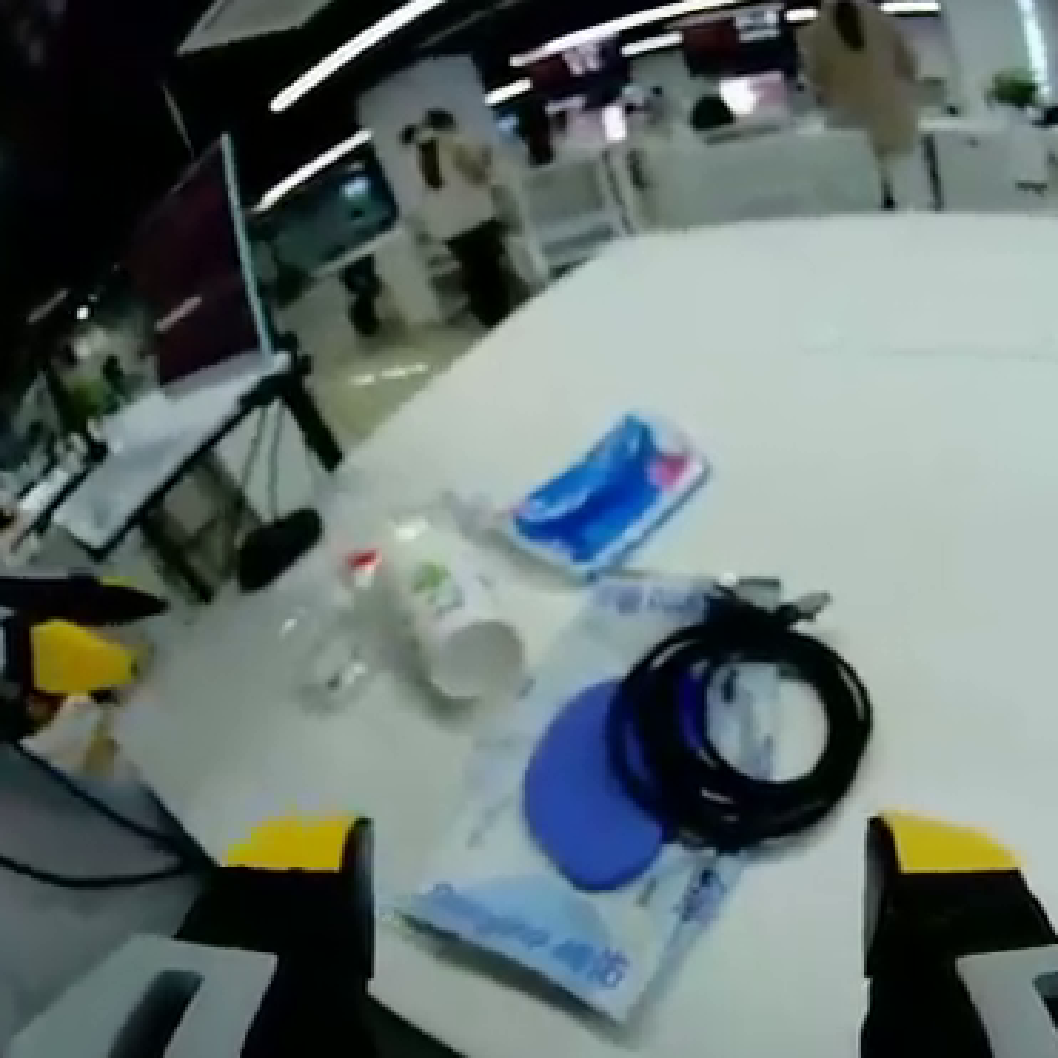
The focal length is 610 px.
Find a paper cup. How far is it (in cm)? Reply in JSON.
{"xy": [471, 654], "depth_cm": 29.9}
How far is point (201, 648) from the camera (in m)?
0.444
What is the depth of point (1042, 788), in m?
0.183
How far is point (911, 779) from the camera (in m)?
0.211
